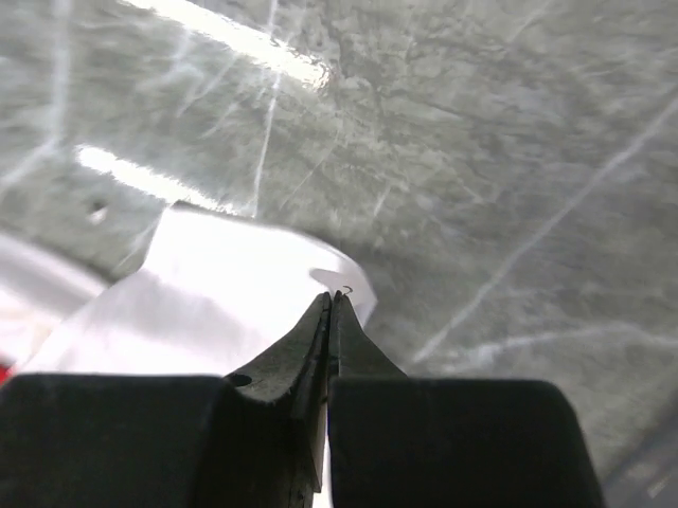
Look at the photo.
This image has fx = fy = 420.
Depth estimate for the surface at 175,245, please. Answer in mm. Return JSON.
Answer: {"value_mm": 231}
Using depth, how far is the surface at 428,422 from the surface at 175,245 (mm)? Return JSON.
Answer: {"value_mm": 224}
camera to the surface at 40,199 distance pls
Answer in mm. Return JSON.
Answer: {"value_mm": 233}
Find the depth of the surface at 57,478. Answer in mm. Return JSON.
Answer: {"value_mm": 29}
The surface at 160,69 is how far from the camera (mm)? Return JSON.
Answer: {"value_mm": 203}
